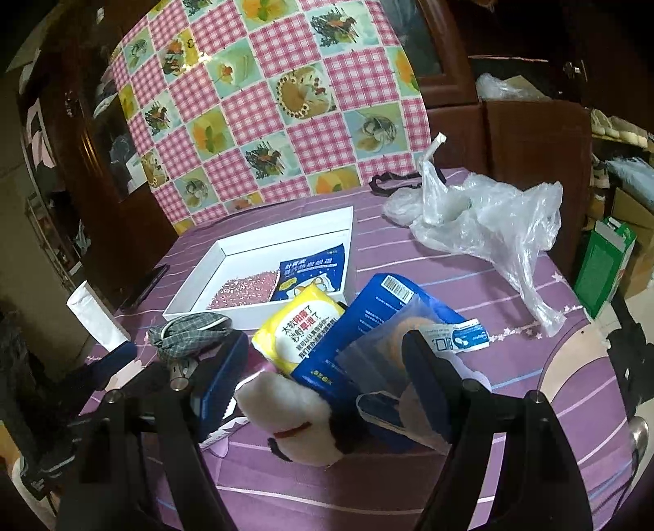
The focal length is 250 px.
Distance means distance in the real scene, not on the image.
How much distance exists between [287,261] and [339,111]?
334mm

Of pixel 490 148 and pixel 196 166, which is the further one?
pixel 196 166

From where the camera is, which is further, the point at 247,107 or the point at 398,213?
the point at 247,107

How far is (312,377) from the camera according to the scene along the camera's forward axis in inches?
6.12

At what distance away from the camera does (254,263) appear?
0.415 metres

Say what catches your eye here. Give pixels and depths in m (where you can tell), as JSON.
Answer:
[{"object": "yellow wipes pack", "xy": [298, 326], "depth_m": 0.175}, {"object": "green box", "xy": [605, 265]}, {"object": "blue pack", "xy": [368, 323], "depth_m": 0.188}, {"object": "crumpled plastic bag", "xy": [482, 220], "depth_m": 0.203}, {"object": "white plush toy", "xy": [285, 413], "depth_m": 0.128}]

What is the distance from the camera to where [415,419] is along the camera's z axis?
0.125m

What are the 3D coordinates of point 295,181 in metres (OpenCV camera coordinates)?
(-0.068, -0.211, 0.577)

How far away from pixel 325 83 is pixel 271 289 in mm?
413

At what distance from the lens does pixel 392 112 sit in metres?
0.427

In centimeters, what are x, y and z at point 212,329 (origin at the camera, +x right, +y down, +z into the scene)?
(-12.6, 6.7, 25.9)

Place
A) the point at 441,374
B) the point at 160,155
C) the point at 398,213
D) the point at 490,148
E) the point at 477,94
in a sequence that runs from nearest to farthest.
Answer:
the point at 441,374
the point at 398,213
the point at 477,94
the point at 490,148
the point at 160,155

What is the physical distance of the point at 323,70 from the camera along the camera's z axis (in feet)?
1.257

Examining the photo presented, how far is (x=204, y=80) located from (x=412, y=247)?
22.60 inches

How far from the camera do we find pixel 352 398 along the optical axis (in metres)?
0.149

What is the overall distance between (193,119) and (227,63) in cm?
16.8

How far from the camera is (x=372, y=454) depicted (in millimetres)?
140

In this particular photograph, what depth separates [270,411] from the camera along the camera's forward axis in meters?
0.129
